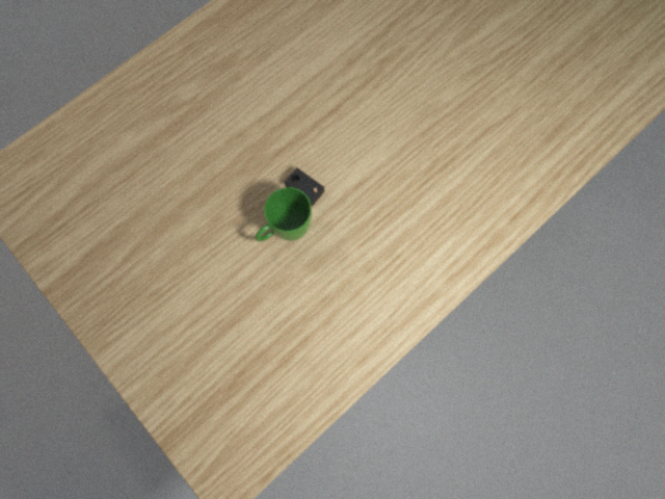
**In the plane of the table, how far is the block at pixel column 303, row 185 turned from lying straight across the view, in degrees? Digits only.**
37

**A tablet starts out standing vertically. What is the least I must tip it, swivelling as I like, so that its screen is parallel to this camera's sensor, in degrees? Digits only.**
74

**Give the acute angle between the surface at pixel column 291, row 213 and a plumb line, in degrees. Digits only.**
90

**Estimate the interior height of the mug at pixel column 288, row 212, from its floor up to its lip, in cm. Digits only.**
8

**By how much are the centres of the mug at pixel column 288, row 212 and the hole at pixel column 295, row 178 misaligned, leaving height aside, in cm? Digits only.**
9

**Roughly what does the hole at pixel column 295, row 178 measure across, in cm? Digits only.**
2

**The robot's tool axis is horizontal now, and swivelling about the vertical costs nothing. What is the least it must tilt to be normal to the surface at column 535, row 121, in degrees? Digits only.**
90

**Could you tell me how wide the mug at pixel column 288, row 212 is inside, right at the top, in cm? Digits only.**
8

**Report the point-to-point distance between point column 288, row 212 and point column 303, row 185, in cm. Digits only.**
6

